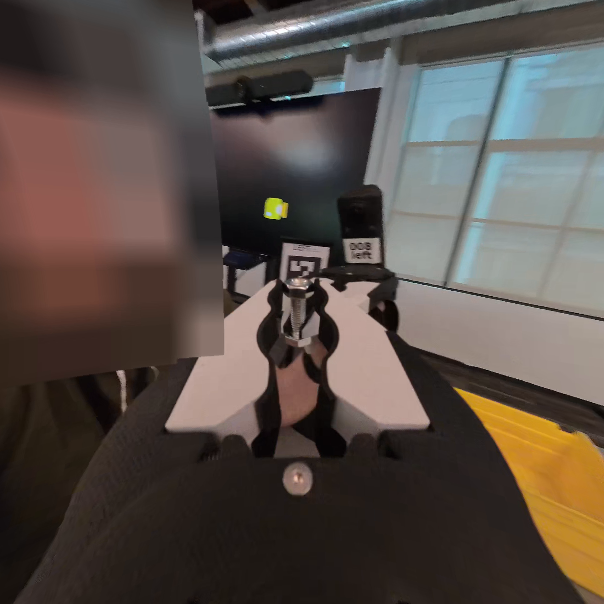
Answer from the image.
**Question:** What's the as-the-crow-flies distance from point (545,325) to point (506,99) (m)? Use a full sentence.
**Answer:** The direct distance between point (545,325) and point (506,99) works out to 2.02 m.

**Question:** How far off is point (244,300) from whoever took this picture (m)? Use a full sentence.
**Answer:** In camera coordinates, point (244,300) has a depth of 2.19 m.

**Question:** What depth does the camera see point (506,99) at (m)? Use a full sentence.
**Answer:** Along the camera's viewing axis, point (506,99) is 2.22 m out.

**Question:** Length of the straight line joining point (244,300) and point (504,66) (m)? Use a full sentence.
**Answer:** Between point (244,300) and point (504,66), the distance is 3.03 m.

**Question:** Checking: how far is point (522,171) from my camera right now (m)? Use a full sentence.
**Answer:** From where the picture was taken, point (522,171) is about 2.25 m away.

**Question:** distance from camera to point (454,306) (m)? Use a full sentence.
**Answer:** The camera's distance to point (454,306) comes out to 2.58 m.

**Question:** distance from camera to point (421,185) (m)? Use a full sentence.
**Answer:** The estimated depth of point (421,185) from the camera is 2.64 m.

